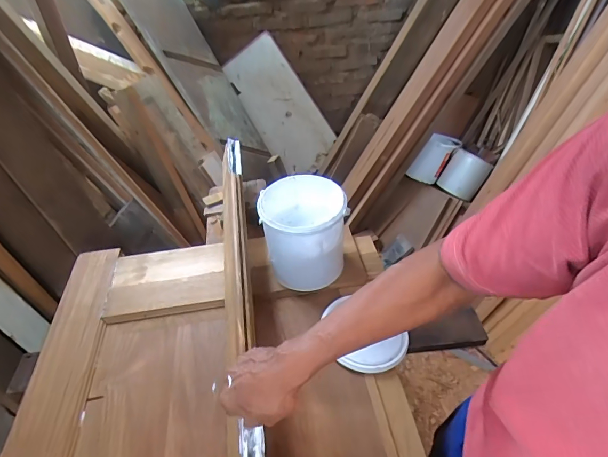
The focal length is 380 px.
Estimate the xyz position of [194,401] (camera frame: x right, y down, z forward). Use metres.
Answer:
(-0.196, 0.309, 0.685)

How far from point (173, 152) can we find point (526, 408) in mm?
1296

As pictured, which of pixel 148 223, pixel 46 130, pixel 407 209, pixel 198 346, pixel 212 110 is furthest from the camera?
pixel 407 209

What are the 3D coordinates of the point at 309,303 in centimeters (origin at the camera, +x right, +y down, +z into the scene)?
(1.2, 16.1, 82.3)

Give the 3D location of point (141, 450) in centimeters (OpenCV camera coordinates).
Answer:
(-26.5, 36.1, 62.4)

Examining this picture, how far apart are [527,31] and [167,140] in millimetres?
1539

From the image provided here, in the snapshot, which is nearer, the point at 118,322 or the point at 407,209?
the point at 118,322

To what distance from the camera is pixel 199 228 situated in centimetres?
144.8

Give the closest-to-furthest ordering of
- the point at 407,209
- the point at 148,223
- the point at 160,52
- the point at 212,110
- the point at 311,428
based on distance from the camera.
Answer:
the point at 311,428, the point at 148,223, the point at 160,52, the point at 212,110, the point at 407,209

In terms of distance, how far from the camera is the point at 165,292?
0.85 meters

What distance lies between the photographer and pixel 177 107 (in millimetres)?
1419

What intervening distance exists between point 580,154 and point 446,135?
157.9 centimetres

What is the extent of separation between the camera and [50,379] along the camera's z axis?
0.71 meters

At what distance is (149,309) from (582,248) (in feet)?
2.57

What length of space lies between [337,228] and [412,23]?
154.6 cm

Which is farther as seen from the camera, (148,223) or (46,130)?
(148,223)

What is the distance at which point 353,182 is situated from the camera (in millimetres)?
1802

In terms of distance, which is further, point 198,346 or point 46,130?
point 46,130

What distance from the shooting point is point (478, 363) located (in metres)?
1.40

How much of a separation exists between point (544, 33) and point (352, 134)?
91.5 centimetres

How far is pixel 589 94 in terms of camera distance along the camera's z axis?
43.78 inches

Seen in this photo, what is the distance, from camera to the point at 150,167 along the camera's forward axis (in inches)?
52.42

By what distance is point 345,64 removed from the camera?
182.5 centimetres
